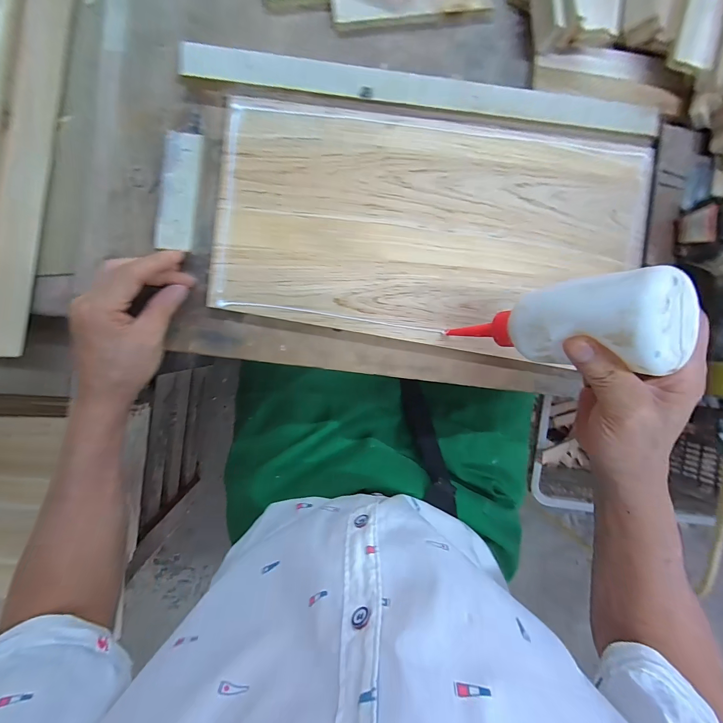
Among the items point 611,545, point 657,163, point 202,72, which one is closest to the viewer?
point 611,545

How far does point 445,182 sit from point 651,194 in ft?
0.72

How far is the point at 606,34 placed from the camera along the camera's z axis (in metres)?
0.33

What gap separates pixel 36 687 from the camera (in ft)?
0.72

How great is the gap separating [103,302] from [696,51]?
0.57 meters

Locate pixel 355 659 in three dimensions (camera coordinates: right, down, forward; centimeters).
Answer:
(-0.3, 15.7, 18.2)

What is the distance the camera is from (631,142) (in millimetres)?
362

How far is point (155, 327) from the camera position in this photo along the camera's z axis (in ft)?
0.96

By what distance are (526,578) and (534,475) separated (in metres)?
0.45

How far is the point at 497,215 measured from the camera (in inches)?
13.62

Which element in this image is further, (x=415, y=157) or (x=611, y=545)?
(x=415, y=157)

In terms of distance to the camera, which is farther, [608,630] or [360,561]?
[608,630]

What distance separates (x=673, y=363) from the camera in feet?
0.64

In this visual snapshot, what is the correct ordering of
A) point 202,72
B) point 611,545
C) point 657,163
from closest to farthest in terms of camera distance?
point 611,545
point 202,72
point 657,163

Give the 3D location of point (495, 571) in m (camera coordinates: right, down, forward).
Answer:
(0.139, 0.216, 0.357)

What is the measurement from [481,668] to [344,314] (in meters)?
0.27

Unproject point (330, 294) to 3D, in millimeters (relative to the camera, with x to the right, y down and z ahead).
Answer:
(-30, -64, 334)

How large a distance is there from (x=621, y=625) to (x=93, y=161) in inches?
23.66

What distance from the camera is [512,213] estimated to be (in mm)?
347

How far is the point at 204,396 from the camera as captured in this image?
1.04 metres

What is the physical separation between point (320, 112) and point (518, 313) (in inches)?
10.38

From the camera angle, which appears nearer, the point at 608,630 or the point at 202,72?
the point at 608,630

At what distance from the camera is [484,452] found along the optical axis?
0.41m
